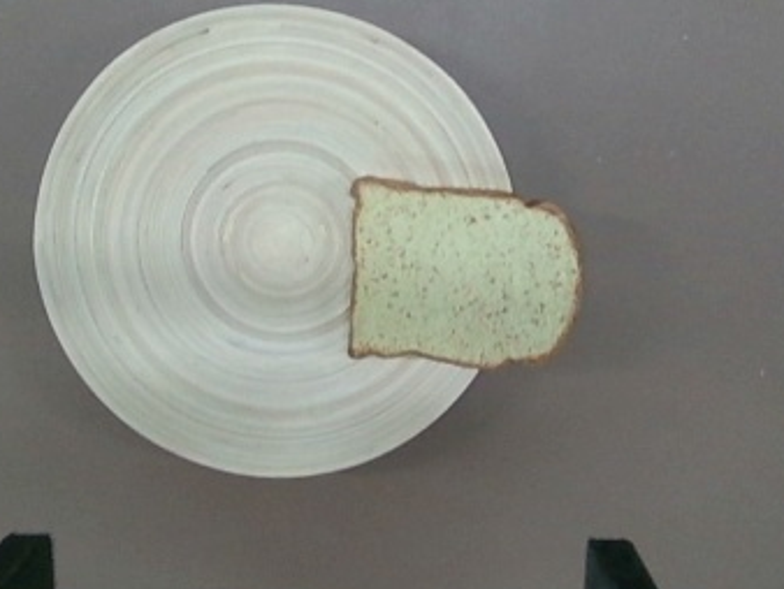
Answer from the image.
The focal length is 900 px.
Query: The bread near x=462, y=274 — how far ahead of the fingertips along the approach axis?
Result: The bread near x=462, y=274: 38 centimetres.
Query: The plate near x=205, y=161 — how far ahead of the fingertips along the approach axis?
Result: The plate near x=205, y=161: 41 centimetres.
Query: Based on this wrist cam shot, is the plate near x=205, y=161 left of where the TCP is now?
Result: yes
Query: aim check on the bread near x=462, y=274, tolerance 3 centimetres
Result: no
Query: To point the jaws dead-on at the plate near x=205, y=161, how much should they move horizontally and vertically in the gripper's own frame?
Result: Go 10 centimetres to the left and 6 centimetres up.
